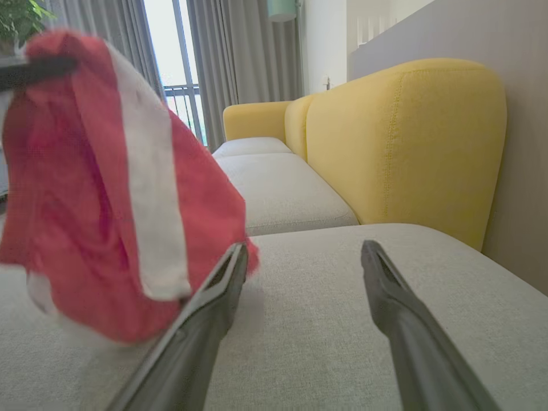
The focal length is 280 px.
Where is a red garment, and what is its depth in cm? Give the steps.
Location: (124, 227)
Opposite edges: (20, 265), (180, 120)
Size in the image = √((180 - 20)² + (265 - 120)²) = 216 px
Actual size ≈ 16.8 cm
Distance from the camera = focal length × actual size / size in the image = 280 × 16.8 / 216 = 21.8 cm
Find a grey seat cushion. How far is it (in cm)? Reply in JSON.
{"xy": [293, 201], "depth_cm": 74.7}
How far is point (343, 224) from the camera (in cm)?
71.6
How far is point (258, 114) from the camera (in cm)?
269.7
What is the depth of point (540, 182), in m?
0.58
